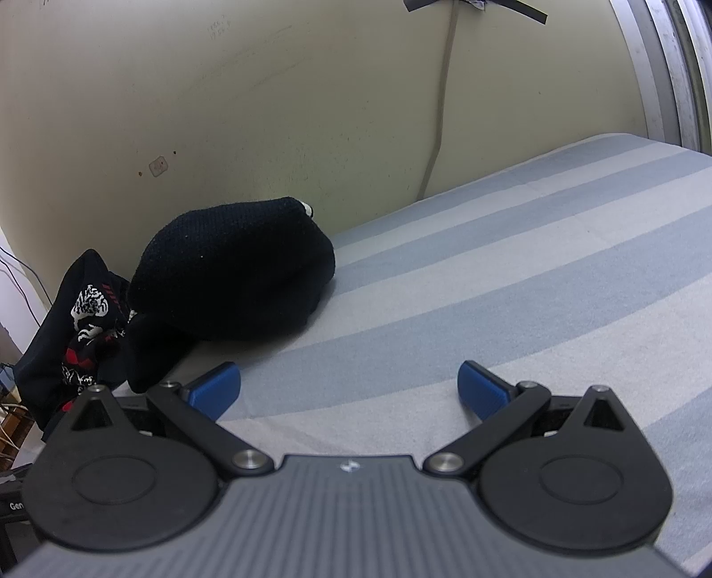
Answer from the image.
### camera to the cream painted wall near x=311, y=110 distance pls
Measured from the camera, the cream painted wall near x=311, y=110 is 42.8 cm away.

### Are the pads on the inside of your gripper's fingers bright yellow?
No, they're blue.

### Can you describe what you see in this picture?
I see my black gripper with blue pads over a striped sheet, with some dark, bunched-up fabric lying near a cream-coloured wall.

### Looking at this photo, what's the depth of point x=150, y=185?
Seen from the camera, point x=150, y=185 lies at a depth of 45.4 cm.

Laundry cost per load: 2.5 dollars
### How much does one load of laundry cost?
One load of laundry costs 2.5 dollars.

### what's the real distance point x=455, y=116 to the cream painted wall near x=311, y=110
The vector from point x=455, y=116 to the cream painted wall near x=311, y=110 has a length of 22.2 cm.

